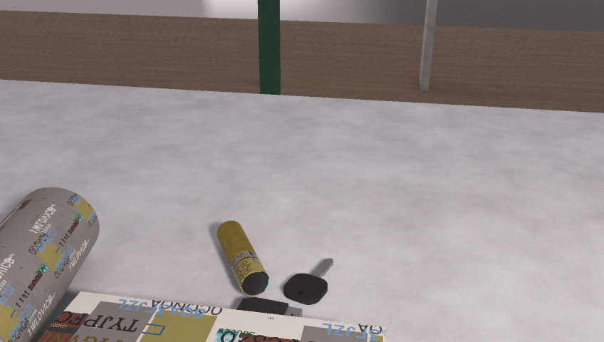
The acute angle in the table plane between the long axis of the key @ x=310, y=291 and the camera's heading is 29 degrees.
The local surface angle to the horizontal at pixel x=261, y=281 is 90 degrees.
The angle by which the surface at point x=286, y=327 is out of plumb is 90 degrees.
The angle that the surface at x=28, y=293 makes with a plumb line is 31 degrees.
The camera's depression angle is 25 degrees.
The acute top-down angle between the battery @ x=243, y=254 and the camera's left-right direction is 69 degrees.
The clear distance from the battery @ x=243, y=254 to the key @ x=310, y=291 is 0.9cm.
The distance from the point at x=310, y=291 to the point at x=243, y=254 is 4.8cm.
